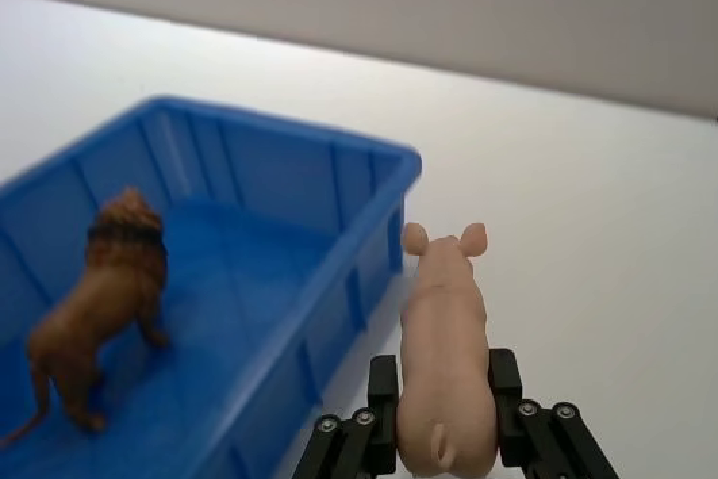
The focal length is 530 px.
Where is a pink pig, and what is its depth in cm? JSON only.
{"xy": [446, 410], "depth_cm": 14.7}
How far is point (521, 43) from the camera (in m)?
0.491
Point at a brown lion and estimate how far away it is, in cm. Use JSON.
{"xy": [115, 294], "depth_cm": 23.7}
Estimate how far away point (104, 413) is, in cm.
24.1
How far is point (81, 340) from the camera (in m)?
0.226
